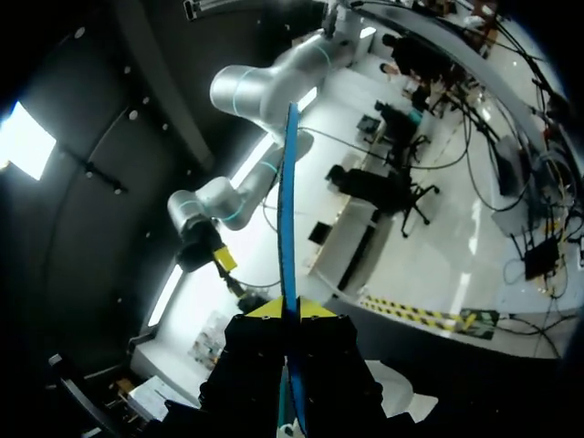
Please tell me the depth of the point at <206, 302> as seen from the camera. Approx. 2.92 meters
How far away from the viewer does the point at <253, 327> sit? Approx. 0.07 meters
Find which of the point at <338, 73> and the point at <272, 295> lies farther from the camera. The point at <338, 73>
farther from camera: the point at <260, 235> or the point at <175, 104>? The point at <260, 235>
